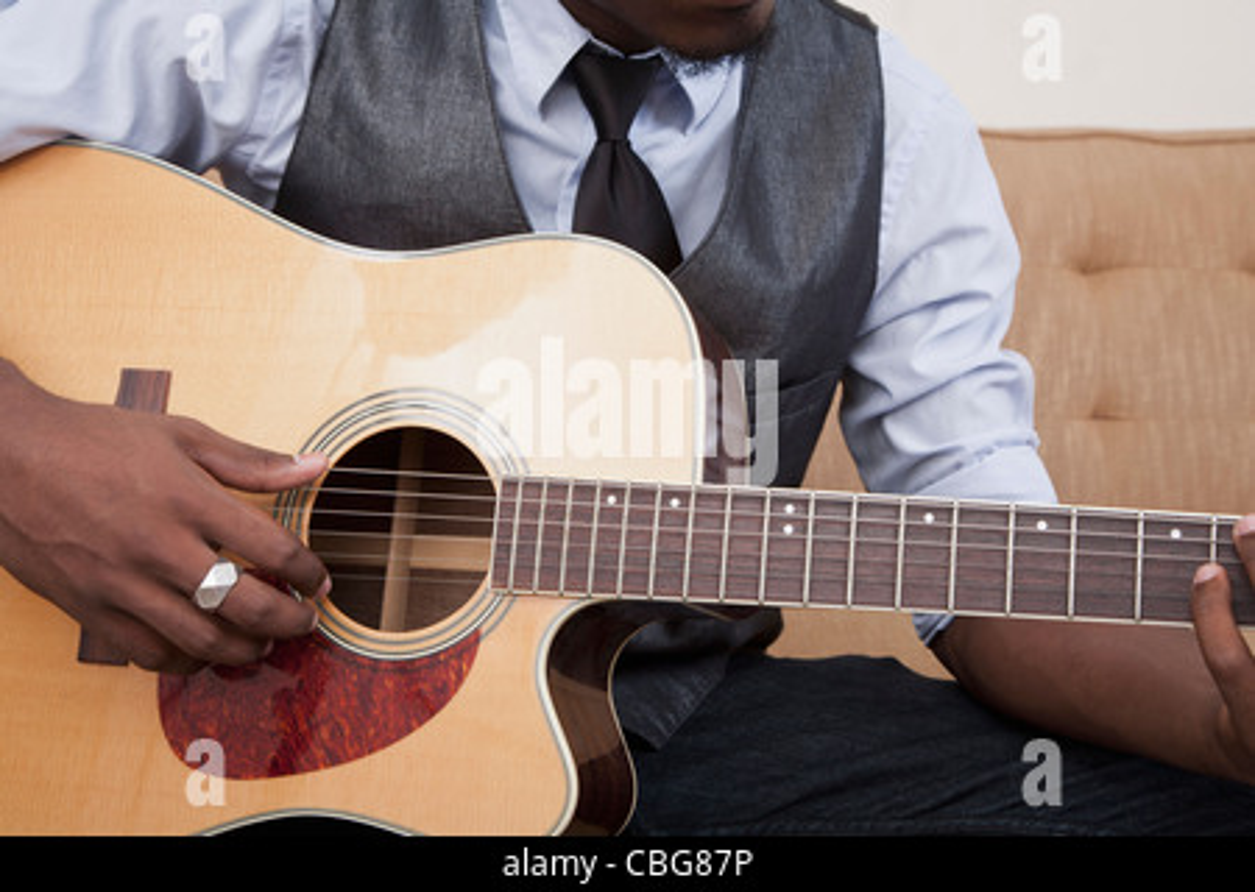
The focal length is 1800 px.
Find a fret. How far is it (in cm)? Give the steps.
Location: (832, 550)
Endpoints: (826, 606), (835, 494)
Size in pixels = √((835 − 826)² + (606 − 494)²) = 112 px
Actual size ≈ 5.1 cm
Depth = focal length × actual size ÷ size in pixels = 1800 × 5.1 ÷ 112 = 82.0 cm
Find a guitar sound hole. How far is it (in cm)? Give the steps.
Location: (405, 528)
Endpoints: (383, 631), (425, 430)
Size in pixels = √((425 − 383)² + (631 − 430)²) = 205 px
Actual size ≈ 10.3 cm
Depth = focal length × actual size ÷ size in pixels = 1800 × 10.3 ÷ 205 = 90.4 cm
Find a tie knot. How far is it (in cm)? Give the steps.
Location: (612, 87)
Endpoints: (603, 54), (620, 137)
Size in pixels = √((620 − 603)² + (137 − 54)²) = 85 px
Actual size ≈ 4.8 cm
Depth = focal length × actual size ÷ size in pixels = 1800 × 4.8 ÷ 85 = 101.6 cm
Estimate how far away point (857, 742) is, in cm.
95.3
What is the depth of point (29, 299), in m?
0.89
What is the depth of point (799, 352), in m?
1.01
